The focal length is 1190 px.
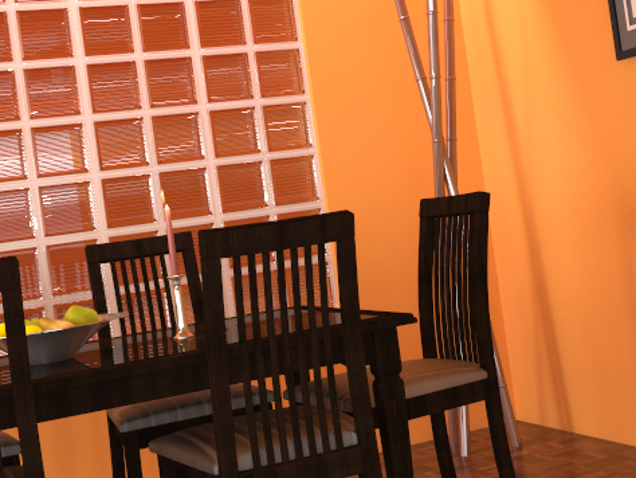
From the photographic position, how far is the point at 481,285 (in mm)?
2740

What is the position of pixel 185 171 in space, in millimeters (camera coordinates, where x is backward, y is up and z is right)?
(-3755, 213, -410)

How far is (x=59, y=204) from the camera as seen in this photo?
3.63 m

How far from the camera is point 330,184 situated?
390 centimetres

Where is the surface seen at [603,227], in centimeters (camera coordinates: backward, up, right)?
(-345, 3, 84)

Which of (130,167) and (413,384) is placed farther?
(130,167)

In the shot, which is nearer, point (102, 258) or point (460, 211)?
point (460, 211)

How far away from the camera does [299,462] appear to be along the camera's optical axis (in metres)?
2.14

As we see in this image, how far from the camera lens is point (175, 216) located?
374 centimetres

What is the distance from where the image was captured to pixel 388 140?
157 inches

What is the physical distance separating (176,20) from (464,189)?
1127 mm

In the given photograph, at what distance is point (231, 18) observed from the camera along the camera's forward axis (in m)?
3.82

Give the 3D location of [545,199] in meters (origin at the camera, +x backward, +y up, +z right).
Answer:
(-3.73, 0.12, 0.72)

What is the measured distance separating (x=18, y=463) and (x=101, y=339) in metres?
0.50

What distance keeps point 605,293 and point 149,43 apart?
1.59m

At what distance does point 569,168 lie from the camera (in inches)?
141

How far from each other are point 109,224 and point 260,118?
23.2 inches

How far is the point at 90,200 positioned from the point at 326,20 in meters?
0.97

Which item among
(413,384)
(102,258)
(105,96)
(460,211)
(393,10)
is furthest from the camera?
(393,10)

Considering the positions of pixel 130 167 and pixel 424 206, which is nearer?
pixel 424 206

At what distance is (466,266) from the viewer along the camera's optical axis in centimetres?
282

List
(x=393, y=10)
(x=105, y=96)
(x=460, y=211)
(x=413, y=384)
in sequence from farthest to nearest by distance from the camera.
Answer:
(x=393, y=10), (x=105, y=96), (x=460, y=211), (x=413, y=384)

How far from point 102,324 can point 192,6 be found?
158 centimetres
